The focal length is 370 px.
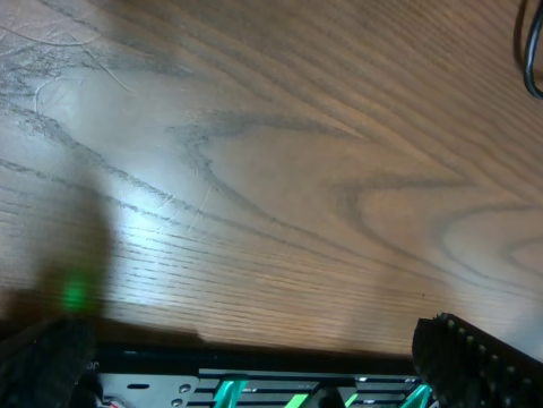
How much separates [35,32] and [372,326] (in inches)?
13.22

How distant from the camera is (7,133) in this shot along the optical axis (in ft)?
0.55

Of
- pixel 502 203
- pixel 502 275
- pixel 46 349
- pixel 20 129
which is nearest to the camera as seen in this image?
pixel 46 349

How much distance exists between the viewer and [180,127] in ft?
0.62

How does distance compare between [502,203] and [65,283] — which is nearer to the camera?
[65,283]

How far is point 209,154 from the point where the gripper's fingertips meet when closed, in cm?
12.7

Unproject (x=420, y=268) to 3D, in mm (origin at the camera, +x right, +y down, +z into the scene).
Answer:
(126, 54, 317)

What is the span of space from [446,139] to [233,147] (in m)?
0.14

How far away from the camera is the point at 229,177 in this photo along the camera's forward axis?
21.4cm

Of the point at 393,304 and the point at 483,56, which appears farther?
the point at 393,304

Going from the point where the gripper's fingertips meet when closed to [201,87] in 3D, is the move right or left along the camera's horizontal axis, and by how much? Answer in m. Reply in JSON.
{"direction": "left", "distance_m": 0.030}

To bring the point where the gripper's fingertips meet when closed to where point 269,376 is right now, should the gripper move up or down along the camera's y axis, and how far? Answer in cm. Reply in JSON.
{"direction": "down", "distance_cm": 11.3}

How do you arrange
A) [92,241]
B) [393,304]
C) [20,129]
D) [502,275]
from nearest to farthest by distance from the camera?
[20,129], [92,241], [393,304], [502,275]

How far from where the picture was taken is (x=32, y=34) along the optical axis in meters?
0.15

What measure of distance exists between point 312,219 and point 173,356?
151 millimetres

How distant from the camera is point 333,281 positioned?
0.29 m

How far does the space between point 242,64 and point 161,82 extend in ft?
0.13

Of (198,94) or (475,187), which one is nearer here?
(198,94)

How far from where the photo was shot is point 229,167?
0.21 m

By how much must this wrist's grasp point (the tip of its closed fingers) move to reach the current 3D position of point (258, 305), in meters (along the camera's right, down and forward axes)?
(-0.005, 0.045, 0.190)

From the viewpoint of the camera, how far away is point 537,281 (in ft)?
1.27

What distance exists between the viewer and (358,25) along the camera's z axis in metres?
0.18

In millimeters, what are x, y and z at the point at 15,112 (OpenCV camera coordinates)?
(-118, -42, 162)

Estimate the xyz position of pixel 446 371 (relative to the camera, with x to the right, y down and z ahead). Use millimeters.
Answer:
(43, 41, 91)

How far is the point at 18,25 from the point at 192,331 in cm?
22.3

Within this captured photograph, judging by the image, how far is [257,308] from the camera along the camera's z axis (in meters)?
0.29
